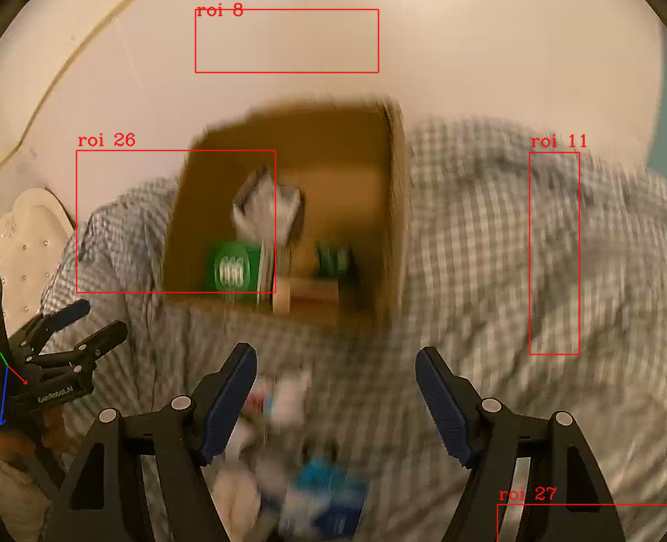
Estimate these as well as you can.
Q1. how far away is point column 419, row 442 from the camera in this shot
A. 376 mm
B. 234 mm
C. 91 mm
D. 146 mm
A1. B

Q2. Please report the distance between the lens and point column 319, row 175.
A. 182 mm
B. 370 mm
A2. B

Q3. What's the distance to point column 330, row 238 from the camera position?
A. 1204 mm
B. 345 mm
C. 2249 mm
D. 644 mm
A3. B

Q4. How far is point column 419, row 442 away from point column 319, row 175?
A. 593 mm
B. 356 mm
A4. B

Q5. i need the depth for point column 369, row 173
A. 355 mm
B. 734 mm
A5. A

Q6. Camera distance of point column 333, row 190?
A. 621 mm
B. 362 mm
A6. B

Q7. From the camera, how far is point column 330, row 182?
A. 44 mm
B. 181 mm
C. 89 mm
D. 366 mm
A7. D

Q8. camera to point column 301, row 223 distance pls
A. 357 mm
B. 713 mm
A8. A

